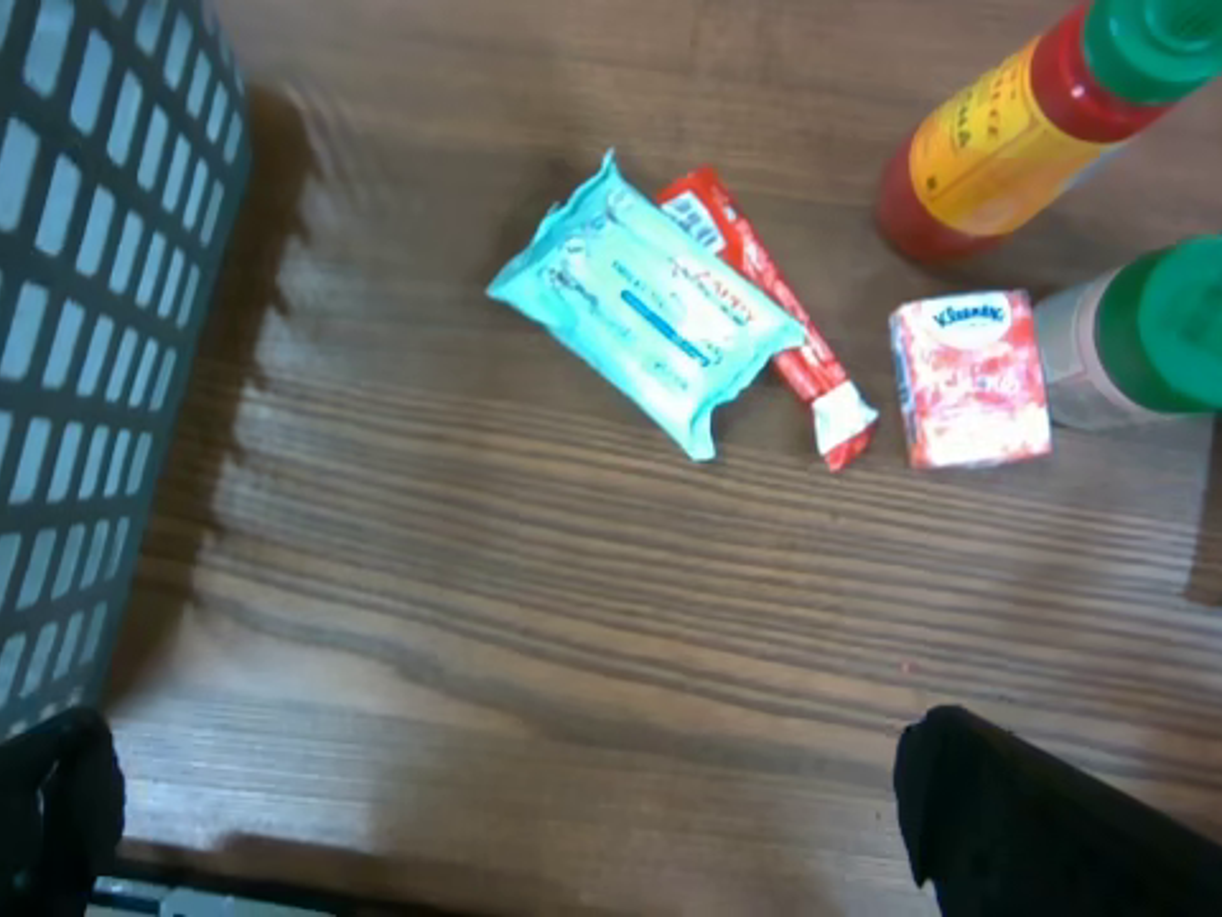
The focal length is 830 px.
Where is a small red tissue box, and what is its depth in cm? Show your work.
Location: (971, 378)
Edge pixels: (958, 296), (983, 465)
Size in pixels = √((983 - 958)² + (465 - 296)²) = 171 px
Actual size ≈ 7.4 cm
Depth = focal length · actual size / size in pixels = 830 · 7.4 / 171 = 35.9 cm
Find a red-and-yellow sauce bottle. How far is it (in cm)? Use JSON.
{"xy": [1029, 126], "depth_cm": 27.6}
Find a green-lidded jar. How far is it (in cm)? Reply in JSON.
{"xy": [1197, 324], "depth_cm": 29.9}
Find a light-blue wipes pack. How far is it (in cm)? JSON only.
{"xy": [635, 301], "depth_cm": 36.1}
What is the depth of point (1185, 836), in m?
0.065
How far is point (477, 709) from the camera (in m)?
0.383
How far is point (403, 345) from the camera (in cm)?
39.3
